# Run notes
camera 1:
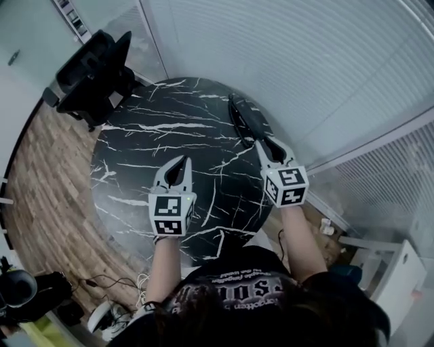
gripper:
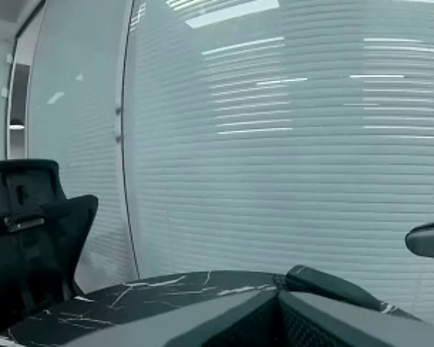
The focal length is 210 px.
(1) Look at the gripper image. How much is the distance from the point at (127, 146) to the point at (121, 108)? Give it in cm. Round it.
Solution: Around 14 cm
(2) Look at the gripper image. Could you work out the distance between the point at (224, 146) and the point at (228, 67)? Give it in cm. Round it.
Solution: Around 21 cm
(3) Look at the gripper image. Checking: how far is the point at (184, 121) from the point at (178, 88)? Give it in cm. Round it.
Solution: Around 10 cm
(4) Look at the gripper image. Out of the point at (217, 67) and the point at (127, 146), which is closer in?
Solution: The point at (217, 67)
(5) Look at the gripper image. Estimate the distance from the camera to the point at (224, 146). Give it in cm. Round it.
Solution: Around 57 cm
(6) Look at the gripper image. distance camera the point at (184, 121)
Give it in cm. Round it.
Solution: Around 63 cm
